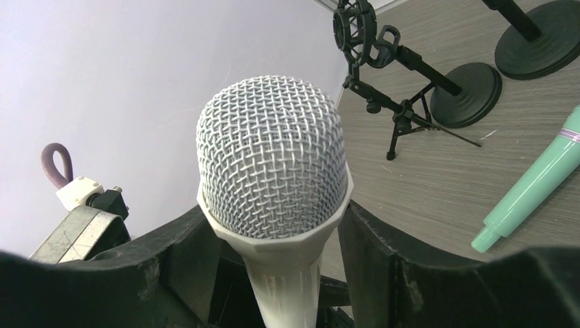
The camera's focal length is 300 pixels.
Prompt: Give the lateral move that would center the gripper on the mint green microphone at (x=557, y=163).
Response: Right 12.1 inches

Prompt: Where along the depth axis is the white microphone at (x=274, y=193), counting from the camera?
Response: 3.4 inches

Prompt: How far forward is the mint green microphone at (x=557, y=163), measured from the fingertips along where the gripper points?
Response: 5.2 inches

